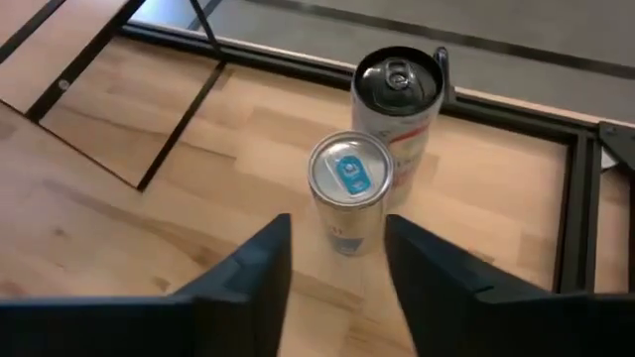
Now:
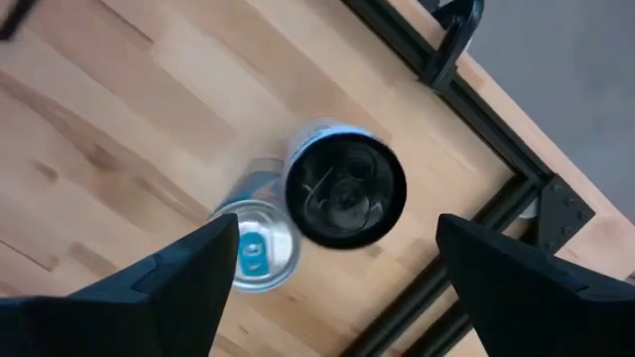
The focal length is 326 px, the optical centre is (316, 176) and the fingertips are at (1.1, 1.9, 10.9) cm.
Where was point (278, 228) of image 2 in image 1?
[365, 149]
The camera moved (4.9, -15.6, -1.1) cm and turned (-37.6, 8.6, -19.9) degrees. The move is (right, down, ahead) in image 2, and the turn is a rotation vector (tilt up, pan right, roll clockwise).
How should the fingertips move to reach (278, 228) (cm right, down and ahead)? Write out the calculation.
Match in image 1: (365, 149)
Lens distortion: small
Corrected for the turn = (365, 149) rotated by (37.6, -8.6, 19.9) degrees = (376, -94)
Parallax in y = -94 - 228 = -322 px
Pixels from centre = -94 - 176 = -270 px
Depth = (focal length × move down - pixels from centre × move ahead) / parallax = (326 × (-15.6) - (-270) × (-1.1)) / (-322) = (-5085.6 - 297) / (-322) = -5382.6 / (-322) = 16.7 cm
Right of the camera = (x - centre x) × depth / focal length = (278 - 316) × 16.7 / 326 = -1.9 cm
Down from the camera = (y - centre y) × depth / focal length = (228 - 176) × 16.7 / 326 = 2.7 cm
From the fingertips = (right, down, depth) - fingertips = (-1.9, 2.7, 16.7) - (1.1, 1.9, 10.9) = (-3.0, 0.8, 5.8) cm
If I closed now, would that point be between the fingertips? no
